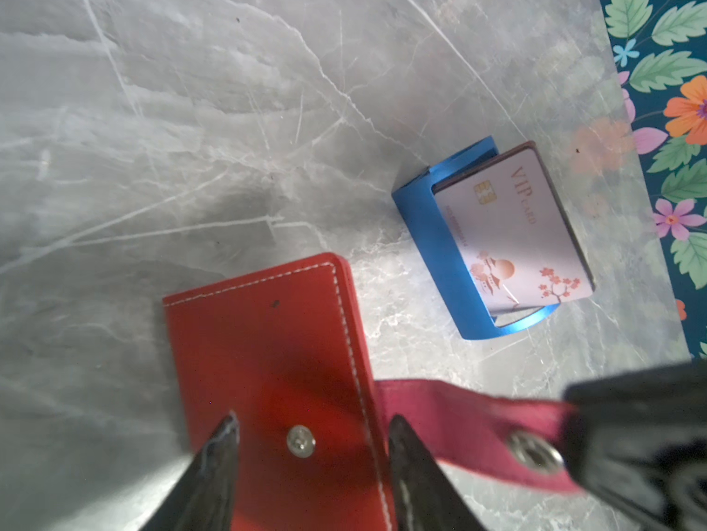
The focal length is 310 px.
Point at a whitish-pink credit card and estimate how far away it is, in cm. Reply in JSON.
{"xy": [499, 207], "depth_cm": 17.7}
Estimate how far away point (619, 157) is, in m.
0.401
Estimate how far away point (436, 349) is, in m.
0.196
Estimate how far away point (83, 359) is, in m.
0.111
